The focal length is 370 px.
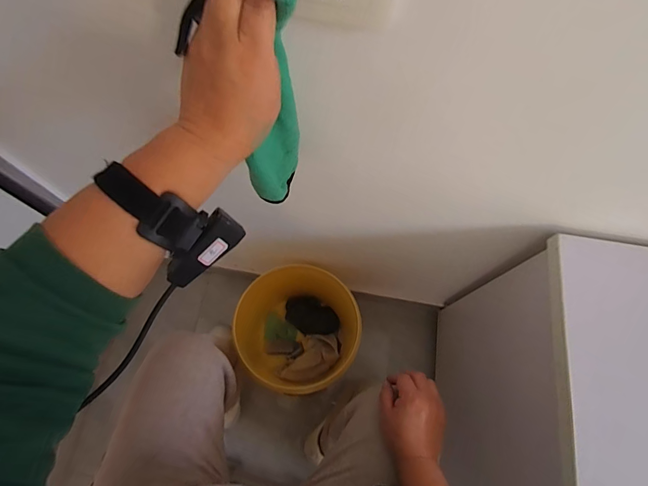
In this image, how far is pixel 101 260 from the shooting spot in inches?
9.19

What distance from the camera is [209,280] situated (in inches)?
38.22

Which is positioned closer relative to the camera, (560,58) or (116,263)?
(116,263)

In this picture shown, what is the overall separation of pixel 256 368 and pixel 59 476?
482 mm

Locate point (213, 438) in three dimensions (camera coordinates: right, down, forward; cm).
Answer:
(-15.8, 27.8, 52.3)

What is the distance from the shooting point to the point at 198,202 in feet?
0.900

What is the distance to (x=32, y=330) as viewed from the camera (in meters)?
0.227

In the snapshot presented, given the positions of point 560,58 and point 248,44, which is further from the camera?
point 560,58

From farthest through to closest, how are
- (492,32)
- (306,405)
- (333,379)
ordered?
(306,405)
(333,379)
(492,32)

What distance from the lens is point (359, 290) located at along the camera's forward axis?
100.9 cm

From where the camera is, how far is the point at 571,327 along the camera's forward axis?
30.39 inches

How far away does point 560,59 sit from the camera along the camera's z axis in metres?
0.556

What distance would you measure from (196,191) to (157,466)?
39.0 cm

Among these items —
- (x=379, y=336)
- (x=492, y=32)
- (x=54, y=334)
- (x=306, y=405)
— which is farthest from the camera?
(x=379, y=336)

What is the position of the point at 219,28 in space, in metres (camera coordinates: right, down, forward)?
(-0.069, -0.142, 0.244)

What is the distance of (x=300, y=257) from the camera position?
98.0 cm

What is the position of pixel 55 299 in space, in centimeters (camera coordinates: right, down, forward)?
(-17.2, 3.6, 23.4)

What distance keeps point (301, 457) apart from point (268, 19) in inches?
35.46

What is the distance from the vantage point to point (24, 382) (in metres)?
0.227

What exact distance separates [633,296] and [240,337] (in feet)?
2.489

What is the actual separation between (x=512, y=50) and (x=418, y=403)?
559 millimetres

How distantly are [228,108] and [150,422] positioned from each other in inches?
17.12

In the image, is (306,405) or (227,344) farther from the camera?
(306,405)
